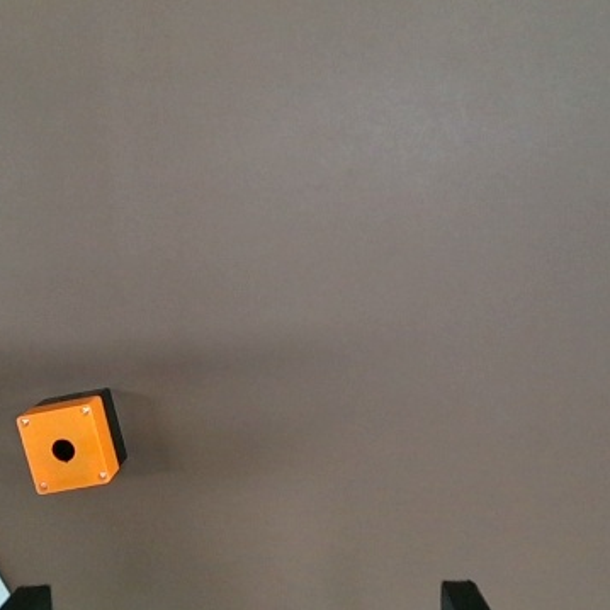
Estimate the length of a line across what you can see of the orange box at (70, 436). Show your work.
Real size ≈ 8.6 cm
Edges: (61, 398), (83, 487)
Size in the image = √((83 - 61)² + (487 - 398)²) = 92 px
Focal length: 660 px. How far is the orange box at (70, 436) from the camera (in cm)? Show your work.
Depth = focal length × real size / size in the image = 660 × 8.6 / 92 = 61.7 cm
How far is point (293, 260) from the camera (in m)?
0.625
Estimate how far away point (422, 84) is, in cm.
58.8
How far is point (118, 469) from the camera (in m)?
0.674
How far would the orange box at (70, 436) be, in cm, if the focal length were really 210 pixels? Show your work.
Depth = focal length × real size / size in the image = 210 × 8.6 / 92 = 19.6 cm
